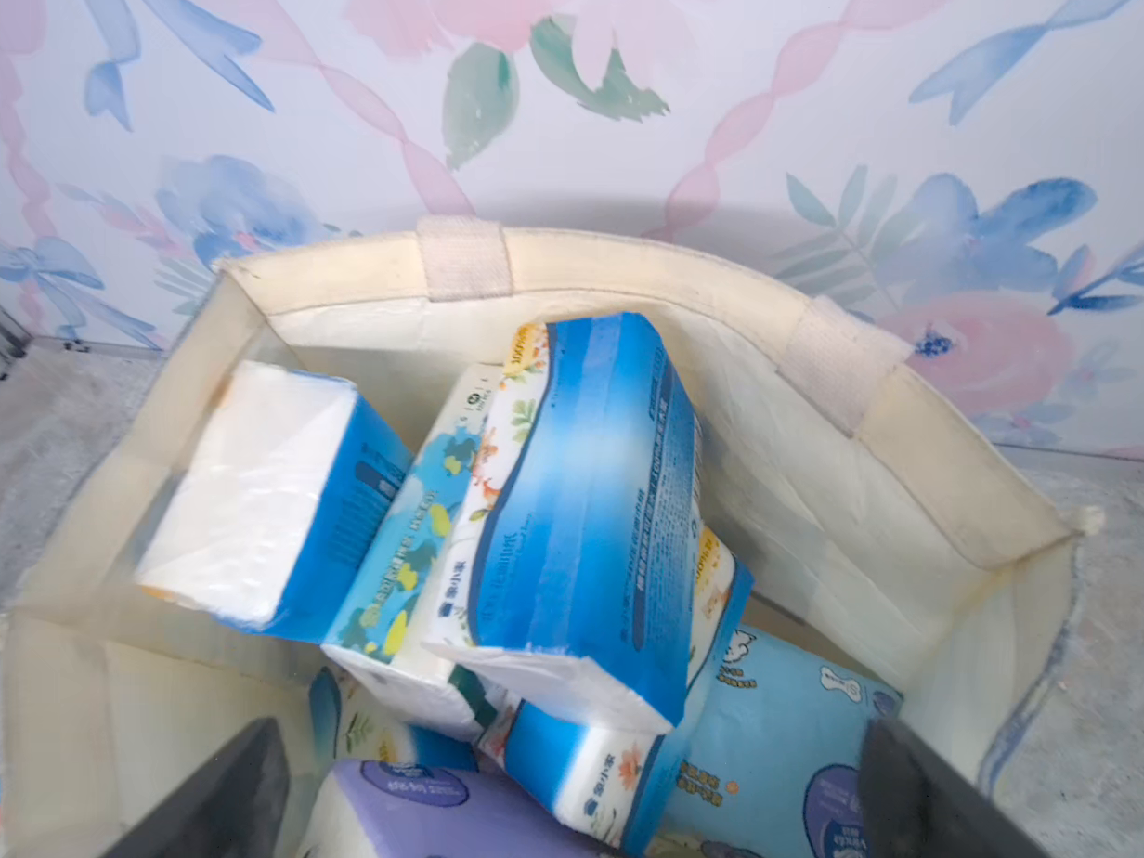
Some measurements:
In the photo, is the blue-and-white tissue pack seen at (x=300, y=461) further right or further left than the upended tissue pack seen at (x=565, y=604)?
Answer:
left
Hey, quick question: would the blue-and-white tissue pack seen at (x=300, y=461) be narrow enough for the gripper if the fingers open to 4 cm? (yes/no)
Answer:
no
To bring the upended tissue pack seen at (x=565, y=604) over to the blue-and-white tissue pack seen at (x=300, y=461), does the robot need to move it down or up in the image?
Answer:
up
